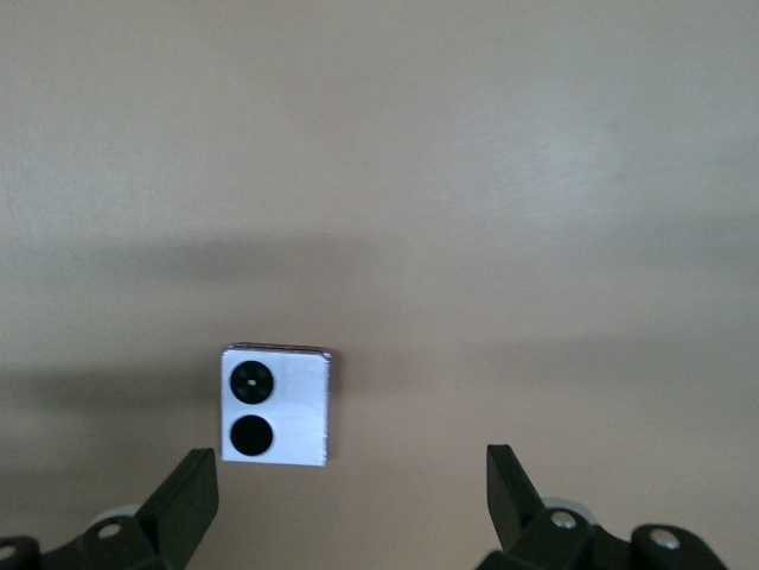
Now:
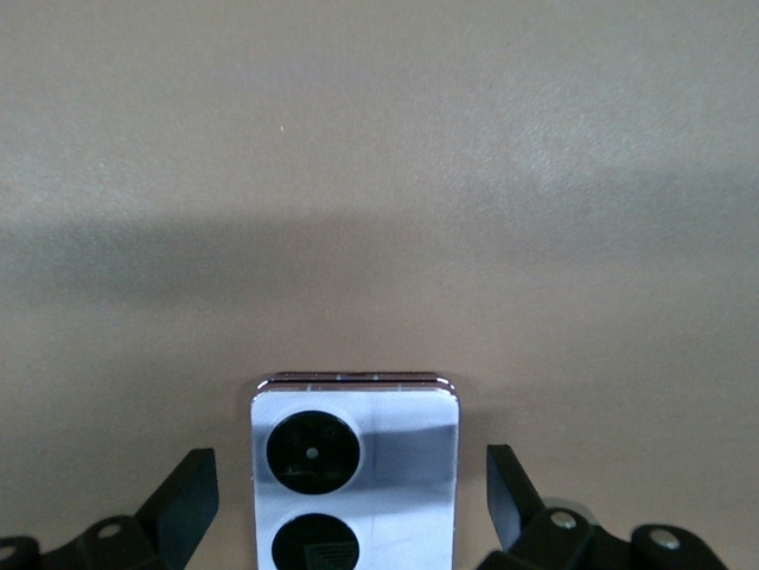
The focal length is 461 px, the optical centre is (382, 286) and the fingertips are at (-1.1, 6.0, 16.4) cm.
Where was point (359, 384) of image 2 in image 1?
[277, 349]
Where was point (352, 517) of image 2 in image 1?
[271, 418]
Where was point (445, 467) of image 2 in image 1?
[319, 395]
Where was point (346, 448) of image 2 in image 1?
[269, 381]
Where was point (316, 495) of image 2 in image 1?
[252, 405]
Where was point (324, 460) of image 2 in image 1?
[258, 386]
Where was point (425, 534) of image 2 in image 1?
[308, 431]
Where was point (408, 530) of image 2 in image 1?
[300, 427]
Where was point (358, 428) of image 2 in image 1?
[275, 371]
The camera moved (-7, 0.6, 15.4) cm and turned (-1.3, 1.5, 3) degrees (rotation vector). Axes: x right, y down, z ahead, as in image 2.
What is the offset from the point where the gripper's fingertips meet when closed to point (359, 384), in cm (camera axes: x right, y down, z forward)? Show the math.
In image 1: (277, 349)
Lens distortion: small
Without the rotation = (277, 349) rotated by (1.3, -1.5, -3) degrees = (268, 344)
Shift in x = 268 - 359 = -91 px
Pixels from centre = 268 - 382 = -114 px
Depth = (focal length * move right - pixels from centre * move ahead) / shift = (461 * (-7) - (-114) * 15.4) / (-91) = (-3227 - (-1755.6)) / (-91) = -1471.4 / (-91) = 16.2 cm
Right of the camera = (x - centre x) * depth / focal length = (359 - 382) * 16.2 / 461 = -0.8 cm
Down from the camera = (y - centre y) * depth / focal length = (384 - 286) * 16.2 / 461 = 3.4 cm
Offset = (right, down, depth) - fingertips = (-0.8, 3.4, 16.2) - (-1.1, 6.0, 16.4) = (0.3, -2.6, -0.2) cm
If I closed now, would that point be between the fingertips? no
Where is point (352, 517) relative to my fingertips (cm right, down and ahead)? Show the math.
In image 1: (271, 418)
Lens distortion: small
Without the rotation = (271, 418) rotated by (1.3, -1.5, -3) degrees = (266, 413)
Shift in y = 413 - 517 = -104 px
Pixels from centre = 413 - 286 = 127 px
Depth = (focal length * move down - pixels from centre * move ahead) / shift = (461 * 0.6 - 127 * 15.4) / (-104) = (276.6 - 1955.8) / (-104) = -1679.2 / (-104) = 16.1 cm
Right of the camera = (x - centre x) * depth / focal length = (352 - 382) * 16.1 / 461 = -1.0 cm
Down from the camera = (y - centre y) * depth / focal length = (517 - 286) * 16.1 / 461 = 8.1 cm
Offset = (right, down, depth) - fingertips = (-1.0, 8.1, 16.1) - (-1.1, 6.0, 16.4) = (0.1, 2.1, -0.3) cm
If I closed now, would that point be between the fingertips? no
